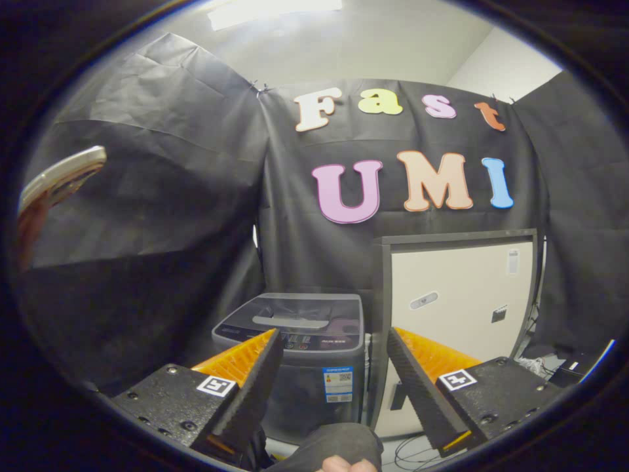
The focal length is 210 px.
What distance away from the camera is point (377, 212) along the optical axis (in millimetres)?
616

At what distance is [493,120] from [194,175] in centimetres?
108.8

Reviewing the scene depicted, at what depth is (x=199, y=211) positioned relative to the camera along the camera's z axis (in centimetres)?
48.8

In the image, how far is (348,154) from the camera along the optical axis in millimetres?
644

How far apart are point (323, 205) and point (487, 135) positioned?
2.367 ft

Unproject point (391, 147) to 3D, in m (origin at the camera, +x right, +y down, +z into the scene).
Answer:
(0.241, -0.335, 0.611)

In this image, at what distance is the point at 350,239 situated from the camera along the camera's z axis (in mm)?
631

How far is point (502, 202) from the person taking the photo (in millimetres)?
510

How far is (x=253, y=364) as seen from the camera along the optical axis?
0.297 ft

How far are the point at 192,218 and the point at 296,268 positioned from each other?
1.170 ft

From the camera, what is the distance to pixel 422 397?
5.8 centimetres

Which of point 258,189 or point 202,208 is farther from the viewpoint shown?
point 258,189

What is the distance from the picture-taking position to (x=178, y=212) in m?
0.429

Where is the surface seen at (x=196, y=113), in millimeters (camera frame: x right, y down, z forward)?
(-356, -409, 451)

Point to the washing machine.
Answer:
(299, 367)

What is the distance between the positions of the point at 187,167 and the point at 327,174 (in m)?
0.418

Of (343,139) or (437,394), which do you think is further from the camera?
(343,139)

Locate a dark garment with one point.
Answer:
(335, 446)

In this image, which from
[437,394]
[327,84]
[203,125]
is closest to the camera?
[437,394]
